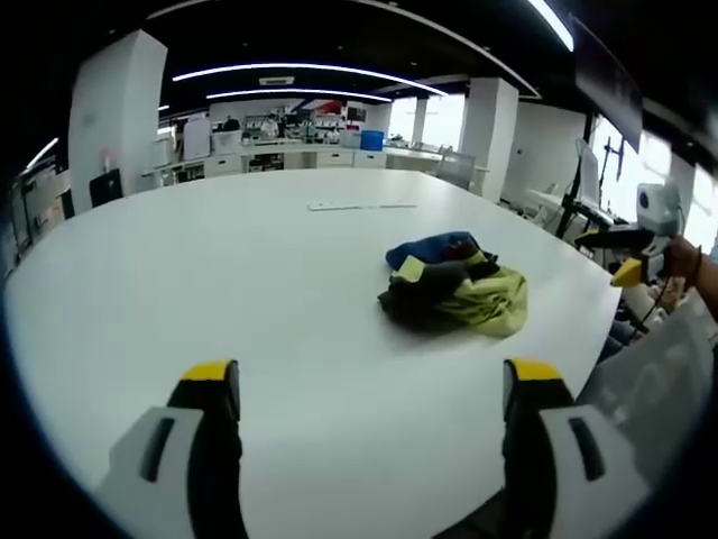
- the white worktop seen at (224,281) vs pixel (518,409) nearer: Pixel (518,409)
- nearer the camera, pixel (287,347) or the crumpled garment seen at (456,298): Pixel (287,347)
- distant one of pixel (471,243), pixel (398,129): Pixel (398,129)
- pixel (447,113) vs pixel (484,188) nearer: Pixel (484,188)
